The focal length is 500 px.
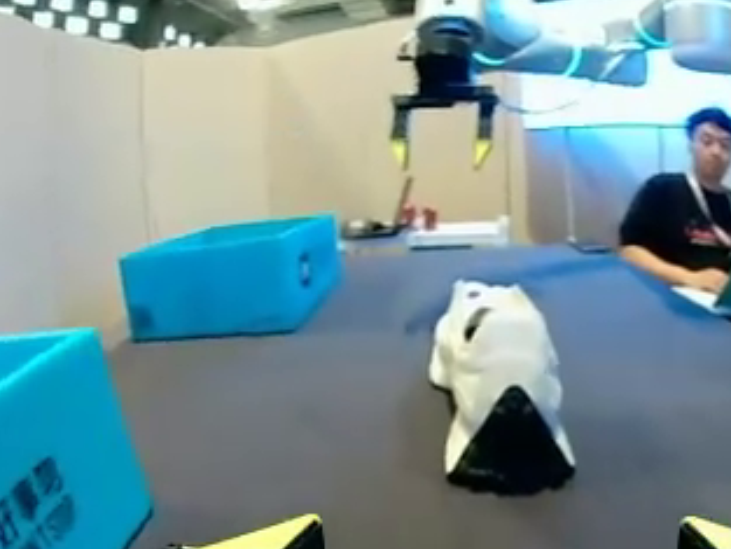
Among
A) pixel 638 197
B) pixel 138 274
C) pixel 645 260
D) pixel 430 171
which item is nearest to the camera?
pixel 138 274

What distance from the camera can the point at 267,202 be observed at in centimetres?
308.9

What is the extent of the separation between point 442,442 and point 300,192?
8.948 feet

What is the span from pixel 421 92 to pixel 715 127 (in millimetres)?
1331

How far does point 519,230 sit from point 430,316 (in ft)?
6.42

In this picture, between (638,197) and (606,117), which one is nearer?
(638,197)

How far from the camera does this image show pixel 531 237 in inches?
98.92

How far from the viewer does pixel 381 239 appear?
2.12 m

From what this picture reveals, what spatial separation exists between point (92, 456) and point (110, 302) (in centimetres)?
239.0

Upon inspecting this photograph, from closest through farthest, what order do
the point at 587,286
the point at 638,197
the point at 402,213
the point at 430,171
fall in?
the point at 587,286
the point at 638,197
the point at 402,213
the point at 430,171

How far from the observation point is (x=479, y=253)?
49.21 inches

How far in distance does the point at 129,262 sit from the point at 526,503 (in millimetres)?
693

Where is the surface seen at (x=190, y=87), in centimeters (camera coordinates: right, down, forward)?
(-109.2, -110.2, 267.4)

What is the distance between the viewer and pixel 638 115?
182.0 centimetres

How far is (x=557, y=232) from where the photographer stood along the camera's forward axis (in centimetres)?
237.8

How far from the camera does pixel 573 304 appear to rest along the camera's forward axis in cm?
72.3

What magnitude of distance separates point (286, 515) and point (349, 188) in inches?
103.97

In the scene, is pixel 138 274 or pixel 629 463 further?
pixel 138 274

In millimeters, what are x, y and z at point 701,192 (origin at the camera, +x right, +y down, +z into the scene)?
(1142, -327, 1422)

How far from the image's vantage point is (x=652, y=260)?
1424 mm

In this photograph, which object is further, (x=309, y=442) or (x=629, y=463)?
(x=309, y=442)

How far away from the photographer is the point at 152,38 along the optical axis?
5949 millimetres

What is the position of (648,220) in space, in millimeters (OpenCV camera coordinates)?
(961, -212, 1508)
